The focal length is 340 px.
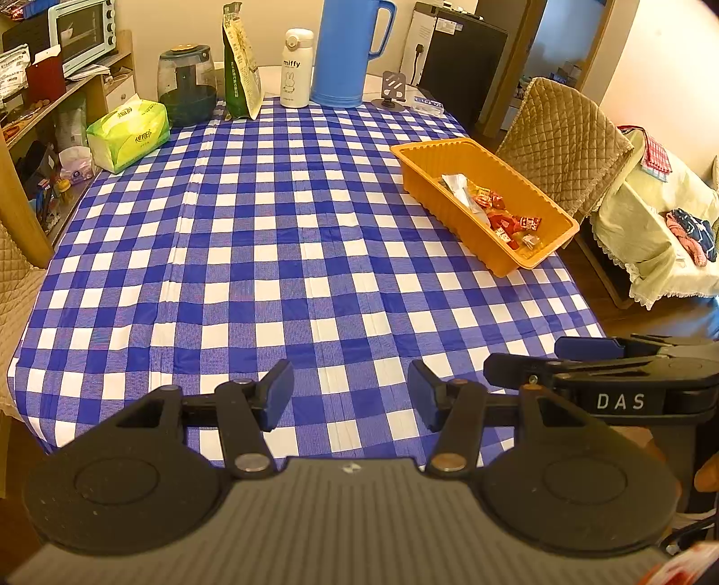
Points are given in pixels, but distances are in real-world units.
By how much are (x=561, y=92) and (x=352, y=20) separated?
71.5cm

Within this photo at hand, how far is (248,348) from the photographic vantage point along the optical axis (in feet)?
1.031

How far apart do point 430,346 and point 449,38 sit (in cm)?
114.1

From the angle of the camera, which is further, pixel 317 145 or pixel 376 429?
pixel 317 145

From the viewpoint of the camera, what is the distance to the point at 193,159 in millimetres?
501

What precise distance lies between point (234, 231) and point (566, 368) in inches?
15.46

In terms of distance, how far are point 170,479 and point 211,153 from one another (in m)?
0.579

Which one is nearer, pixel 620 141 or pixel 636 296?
pixel 620 141

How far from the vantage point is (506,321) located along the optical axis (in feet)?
1.282

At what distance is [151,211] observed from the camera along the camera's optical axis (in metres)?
0.411

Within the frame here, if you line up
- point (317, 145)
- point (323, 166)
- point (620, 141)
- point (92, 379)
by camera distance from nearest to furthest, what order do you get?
point (92, 379), point (323, 166), point (317, 145), point (620, 141)

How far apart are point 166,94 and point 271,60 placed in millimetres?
878

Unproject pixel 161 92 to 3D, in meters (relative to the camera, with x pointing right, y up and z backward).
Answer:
(-0.380, 0.383, -0.511)

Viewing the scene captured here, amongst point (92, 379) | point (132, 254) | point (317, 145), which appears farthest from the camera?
point (317, 145)

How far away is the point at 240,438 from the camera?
0.067m

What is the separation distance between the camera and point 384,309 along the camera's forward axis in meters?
0.368

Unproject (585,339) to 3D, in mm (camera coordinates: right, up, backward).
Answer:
(176, -41, -205)

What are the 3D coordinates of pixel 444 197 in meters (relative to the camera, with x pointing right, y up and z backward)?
(0.130, 0.122, -0.447)

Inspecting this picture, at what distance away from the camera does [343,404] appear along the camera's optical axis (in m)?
0.295

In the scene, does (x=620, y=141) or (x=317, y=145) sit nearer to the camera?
(x=317, y=145)

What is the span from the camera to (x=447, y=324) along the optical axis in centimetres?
37.3

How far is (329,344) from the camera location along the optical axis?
1.089 feet

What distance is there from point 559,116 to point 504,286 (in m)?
0.809
